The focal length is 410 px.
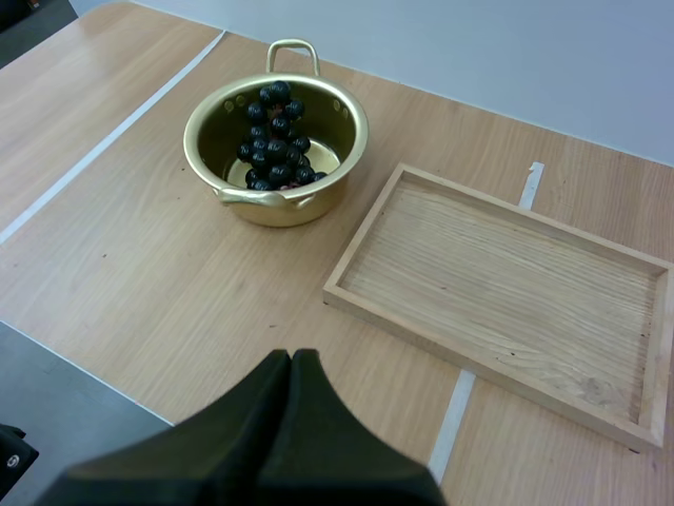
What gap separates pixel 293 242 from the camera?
1.280 feet

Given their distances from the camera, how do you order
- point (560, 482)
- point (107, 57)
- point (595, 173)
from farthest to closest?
point (107, 57)
point (595, 173)
point (560, 482)

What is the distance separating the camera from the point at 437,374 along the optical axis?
0.324m

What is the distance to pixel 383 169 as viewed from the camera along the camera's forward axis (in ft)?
1.436

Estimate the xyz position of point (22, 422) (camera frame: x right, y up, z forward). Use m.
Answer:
(-0.767, -0.401, 0.981)

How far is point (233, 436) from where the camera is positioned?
6.6 cm

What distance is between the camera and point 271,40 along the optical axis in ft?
1.816

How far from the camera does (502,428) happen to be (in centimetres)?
30.3

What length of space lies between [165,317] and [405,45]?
392 mm

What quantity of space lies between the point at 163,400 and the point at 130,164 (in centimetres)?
26.4

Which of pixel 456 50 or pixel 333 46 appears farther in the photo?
pixel 333 46

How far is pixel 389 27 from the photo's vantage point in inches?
18.25

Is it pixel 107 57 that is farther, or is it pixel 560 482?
pixel 107 57

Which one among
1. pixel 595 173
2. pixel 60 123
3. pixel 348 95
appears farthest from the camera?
pixel 60 123

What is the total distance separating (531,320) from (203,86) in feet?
1.501

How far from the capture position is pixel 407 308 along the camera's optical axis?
0.346 metres

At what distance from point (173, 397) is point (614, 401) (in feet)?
1.105

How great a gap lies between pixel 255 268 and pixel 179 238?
0.276ft

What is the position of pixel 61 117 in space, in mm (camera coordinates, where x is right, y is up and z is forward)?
(-334, 166, 485)

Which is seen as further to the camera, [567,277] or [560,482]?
[567,277]

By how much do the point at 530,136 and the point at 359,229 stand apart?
24.6cm

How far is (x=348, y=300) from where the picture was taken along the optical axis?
0.333m

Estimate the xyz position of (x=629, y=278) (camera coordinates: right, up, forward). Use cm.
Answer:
(25.5, -2.0, 35.8)
